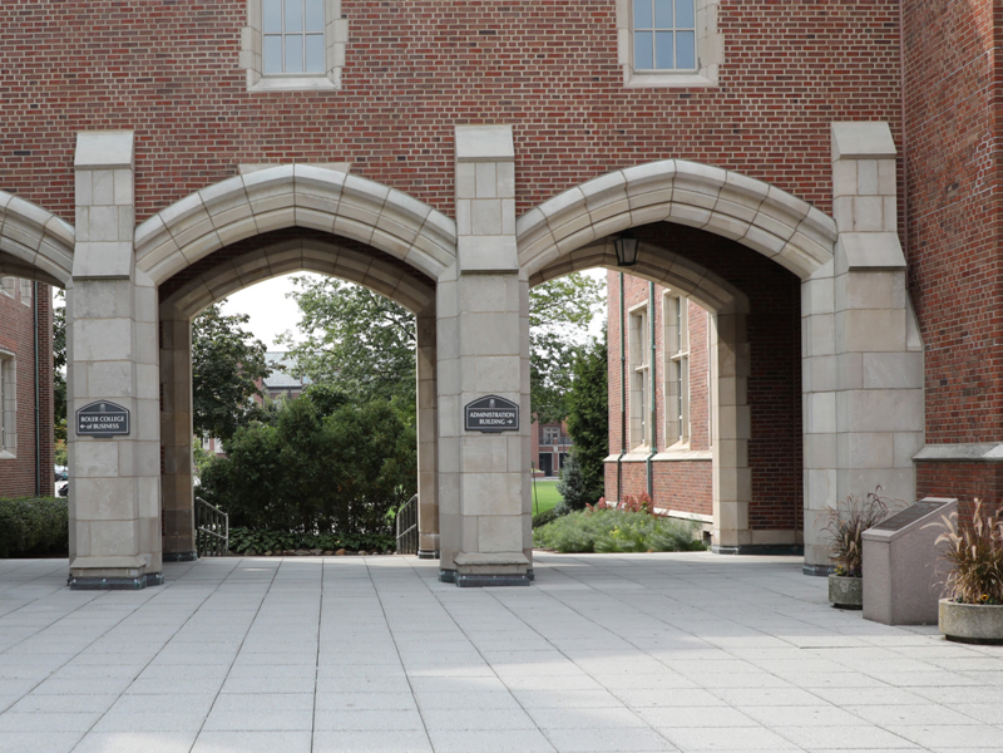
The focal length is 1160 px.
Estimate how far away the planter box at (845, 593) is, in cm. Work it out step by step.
Edge pixels: (845, 575), (845, 608)
True size ~ 28.1 cm
Size in pixels = 608 - 575 = 33 px
Distance from the camera = focal length * true size / size in pixels = 1160 * 28.1 / 33 = 987.8 cm
